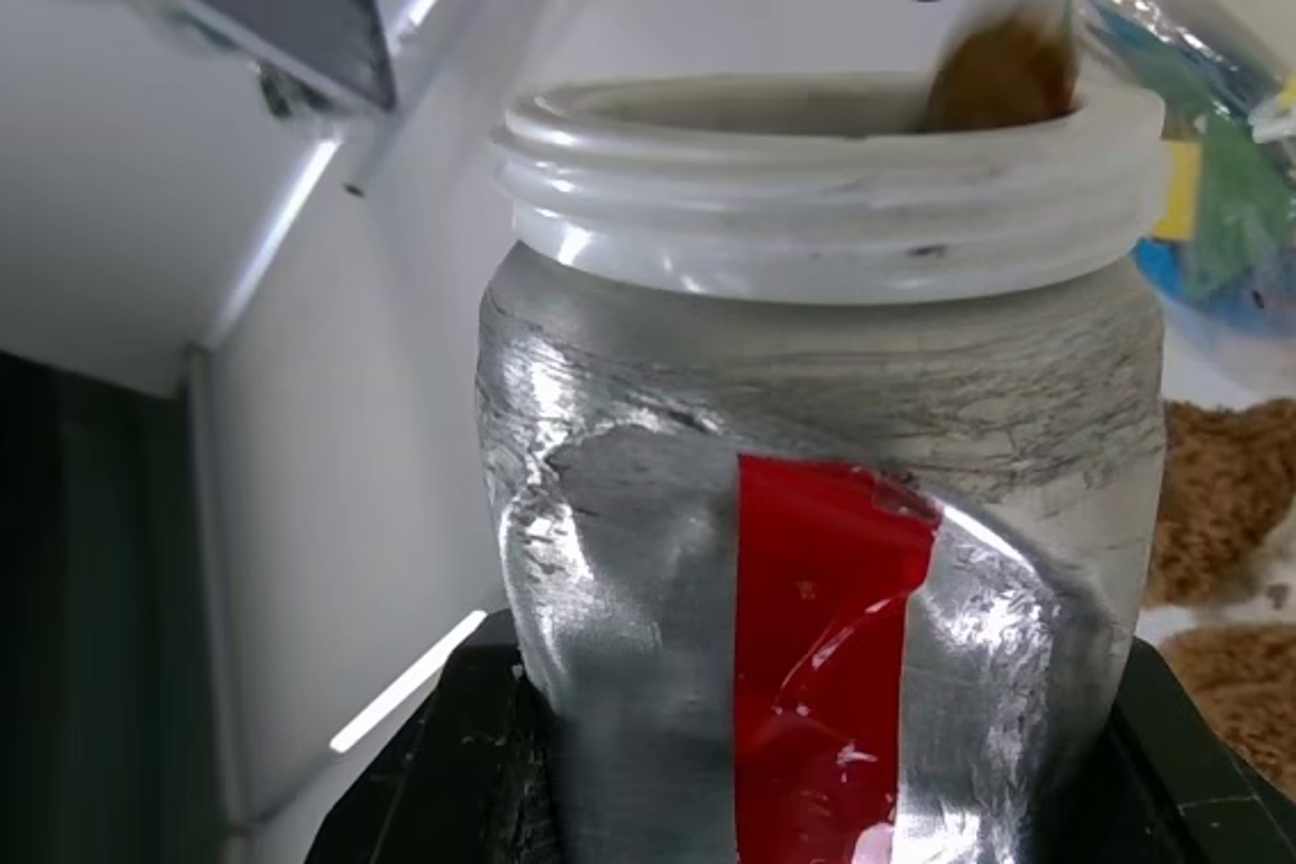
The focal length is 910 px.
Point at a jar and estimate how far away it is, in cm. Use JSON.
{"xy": [822, 441], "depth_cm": 5.6}
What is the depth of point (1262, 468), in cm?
25.6
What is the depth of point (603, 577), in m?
0.062
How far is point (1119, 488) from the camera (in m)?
0.061
